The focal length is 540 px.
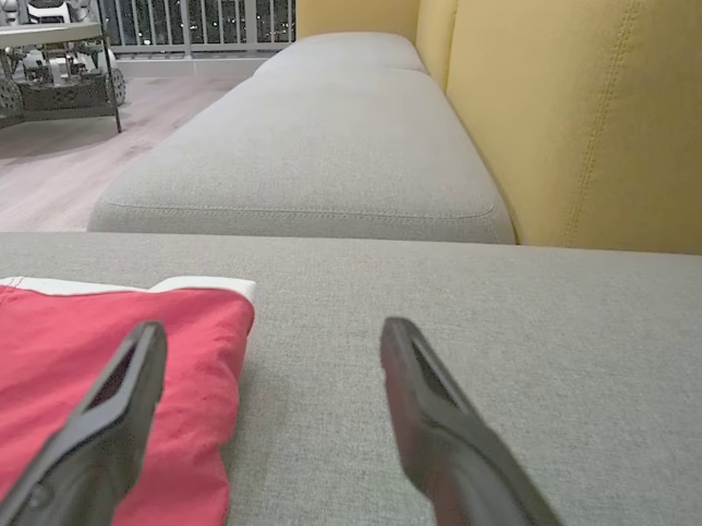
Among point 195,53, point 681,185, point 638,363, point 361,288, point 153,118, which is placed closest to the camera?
point 638,363

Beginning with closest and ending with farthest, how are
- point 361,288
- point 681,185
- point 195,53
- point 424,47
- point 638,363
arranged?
point 638,363 < point 361,288 < point 681,185 < point 424,47 < point 195,53

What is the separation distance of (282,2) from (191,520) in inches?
135.84

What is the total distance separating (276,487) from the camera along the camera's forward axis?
23.5cm

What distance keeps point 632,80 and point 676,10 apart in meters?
0.060

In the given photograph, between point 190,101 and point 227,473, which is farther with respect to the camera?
point 190,101

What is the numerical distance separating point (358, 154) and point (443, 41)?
36.40 inches

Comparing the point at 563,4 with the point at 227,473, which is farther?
the point at 563,4

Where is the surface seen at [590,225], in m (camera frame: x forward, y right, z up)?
(0.574, 0.233, 0.037)

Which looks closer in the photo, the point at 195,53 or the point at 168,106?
the point at 168,106

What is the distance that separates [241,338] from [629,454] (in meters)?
0.183

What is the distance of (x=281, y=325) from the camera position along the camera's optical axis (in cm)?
34.1

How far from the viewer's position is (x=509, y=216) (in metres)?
0.669

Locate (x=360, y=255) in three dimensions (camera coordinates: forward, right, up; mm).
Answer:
(441, 7, 6)

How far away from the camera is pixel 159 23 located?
3275mm

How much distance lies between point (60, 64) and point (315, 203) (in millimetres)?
2411

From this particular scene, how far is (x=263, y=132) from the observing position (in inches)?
33.02

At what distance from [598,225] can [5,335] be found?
1.736ft

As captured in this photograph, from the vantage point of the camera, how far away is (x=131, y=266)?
409 millimetres

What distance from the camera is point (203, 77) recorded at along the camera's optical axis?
3.190 meters

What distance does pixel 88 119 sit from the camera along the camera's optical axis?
232.7 centimetres

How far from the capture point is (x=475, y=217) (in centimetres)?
65.0

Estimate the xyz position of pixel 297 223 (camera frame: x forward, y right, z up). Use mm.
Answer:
(628, -62, 45)
